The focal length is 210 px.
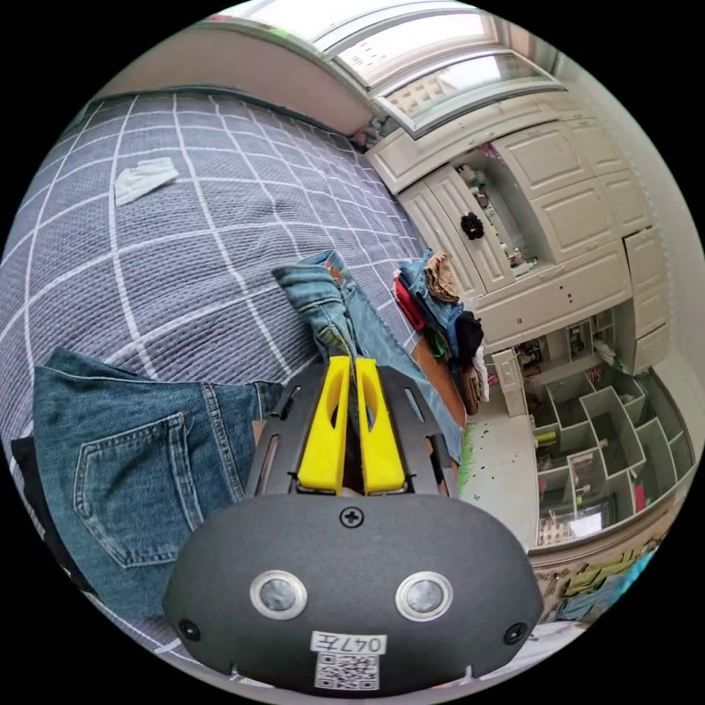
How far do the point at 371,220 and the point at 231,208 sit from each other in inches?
41.16

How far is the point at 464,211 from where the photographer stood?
1.549 meters

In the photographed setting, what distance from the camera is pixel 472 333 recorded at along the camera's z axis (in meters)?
1.259

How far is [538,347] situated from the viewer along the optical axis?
245.3 centimetres

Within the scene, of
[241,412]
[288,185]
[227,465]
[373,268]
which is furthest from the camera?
[373,268]

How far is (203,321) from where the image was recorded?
1.137ft

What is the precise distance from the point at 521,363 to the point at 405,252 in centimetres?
252.5

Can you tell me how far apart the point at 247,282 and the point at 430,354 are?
110.7 cm

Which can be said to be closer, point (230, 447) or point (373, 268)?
point (230, 447)

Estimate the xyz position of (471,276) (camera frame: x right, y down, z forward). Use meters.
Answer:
(1.223, -0.837, 1.849)

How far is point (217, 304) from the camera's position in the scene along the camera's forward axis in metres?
0.376

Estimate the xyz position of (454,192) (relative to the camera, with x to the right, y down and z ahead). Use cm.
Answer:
(98.6, -160.2, 149.0)

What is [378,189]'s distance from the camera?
1617 millimetres

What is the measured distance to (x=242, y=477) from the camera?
27.7 cm

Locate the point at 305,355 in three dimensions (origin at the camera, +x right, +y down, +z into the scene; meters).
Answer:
(-0.126, -0.004, 0.532)

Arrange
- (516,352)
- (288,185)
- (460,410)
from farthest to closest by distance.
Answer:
(516,352)
(460,410)
(288,185)

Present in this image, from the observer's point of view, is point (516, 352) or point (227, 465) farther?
point (516, 352)

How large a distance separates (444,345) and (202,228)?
4.607ft

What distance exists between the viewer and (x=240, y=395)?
33.5 cm

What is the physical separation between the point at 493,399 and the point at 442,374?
7.772 ft

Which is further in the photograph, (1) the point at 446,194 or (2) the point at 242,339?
(1) the point at 446,194

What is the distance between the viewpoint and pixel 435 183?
1.522 meters

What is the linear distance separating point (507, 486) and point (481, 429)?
1.044 m
